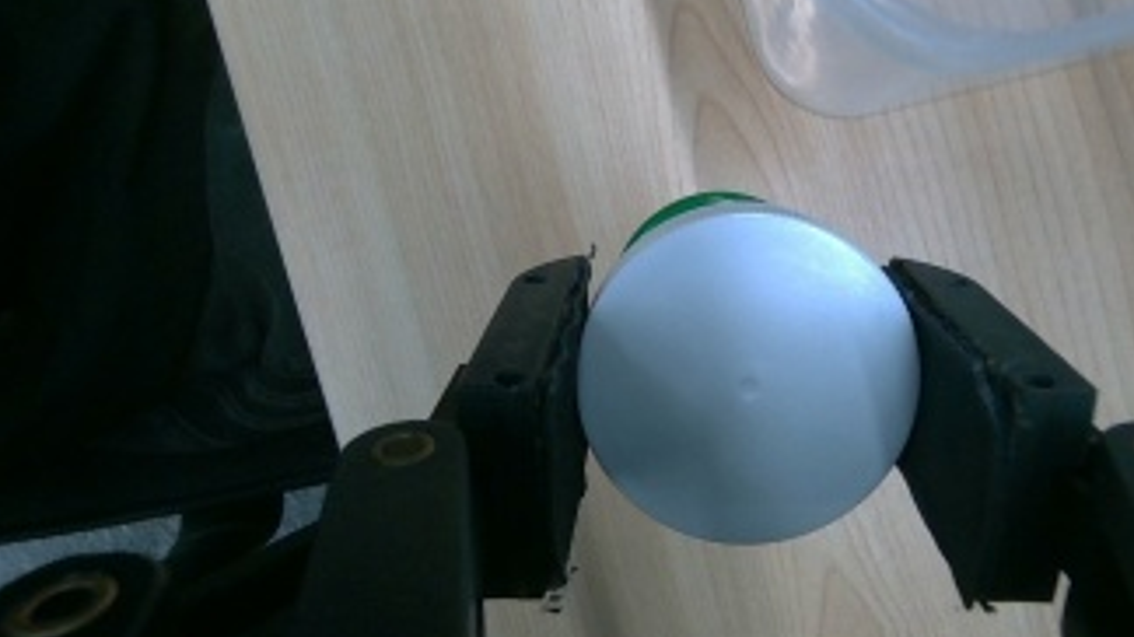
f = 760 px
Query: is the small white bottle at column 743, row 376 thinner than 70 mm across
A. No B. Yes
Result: B
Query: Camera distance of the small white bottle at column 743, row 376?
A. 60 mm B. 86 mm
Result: B
